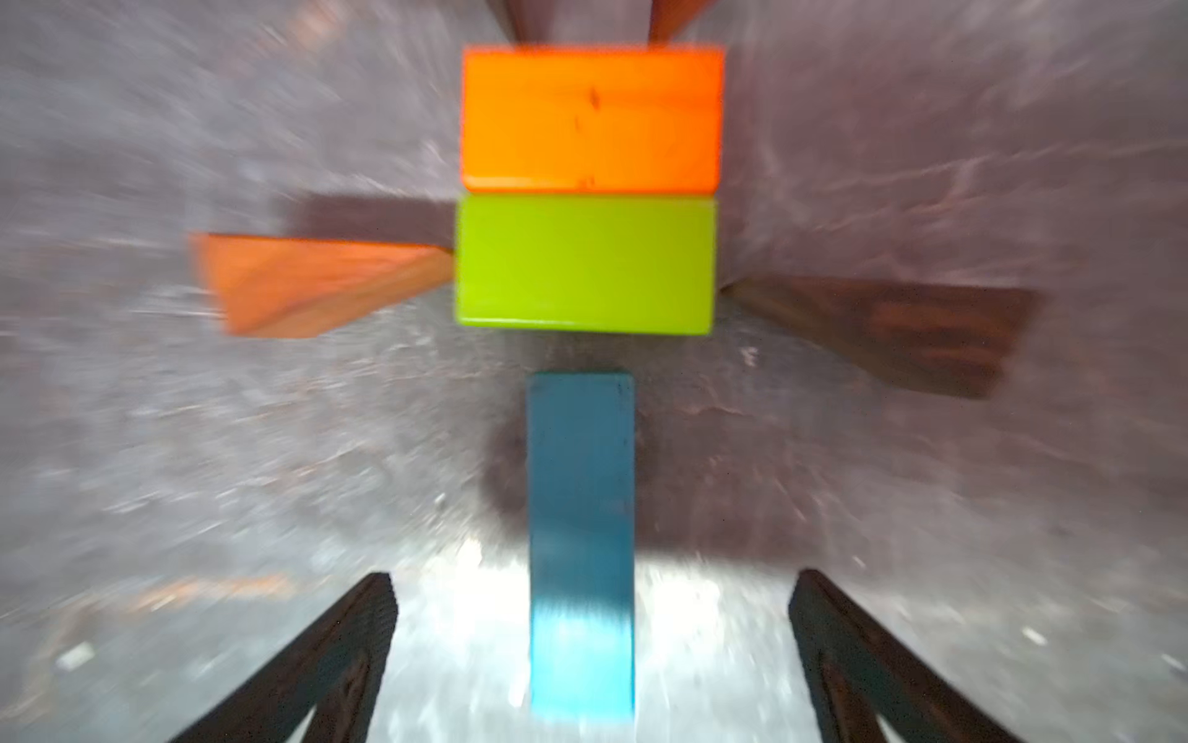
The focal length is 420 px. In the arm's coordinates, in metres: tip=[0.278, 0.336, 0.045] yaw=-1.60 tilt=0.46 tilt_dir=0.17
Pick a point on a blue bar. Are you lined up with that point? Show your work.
Blue bar: at (582, 514)
Going straight down, the gripper lands at: (596, 559)
Error right in the image: about -0.004 m
Error up in the image: about 0.011 m
Image right, in the arm's axes = (cos(yaw), sin(yaw)) = (cos(-1.60), sin(-1.60)) = (-0.029, -1.000)
Image up, in the arm's axes = (-sin(yaw), cos(yaw)) = (1.000, -0.029)
Move = error right * image right + error up * image up = -0.004 * (-0.029, -1.000) + 0.011 * (1.000, -0.029) = (0.011, 0.004) m
Target = tip + move = (0.278, 0.336) + (0.011, 0.004) = (0.289, 0.340) m
Length of the move = sqrt(0.011^2 + 0.004^2) = 0.012 m
Lined up (within 0.02 m)? 0.012 < 0.02, so yes
